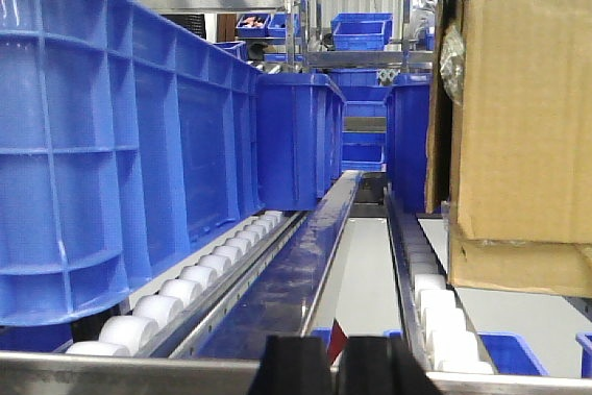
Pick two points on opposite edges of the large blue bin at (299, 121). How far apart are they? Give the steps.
True size ≈ 16.4 cm
Edges: (297, 209), (301, 74)
Size in the image = sqrt((301 - 297)^2 + (209 - 74)^2) = 135 px
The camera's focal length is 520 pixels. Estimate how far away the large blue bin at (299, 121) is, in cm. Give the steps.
Depth = focal length * true size / size in the image = 520 * 16.4 / 135 = 63.2 cm
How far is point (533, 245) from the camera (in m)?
0.32
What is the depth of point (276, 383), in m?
0.09
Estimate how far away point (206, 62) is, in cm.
41.5
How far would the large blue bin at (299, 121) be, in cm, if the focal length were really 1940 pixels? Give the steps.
Depth = focal length * true size / size in the image = 1940 * 16.4 / 135 = 235.7 cm
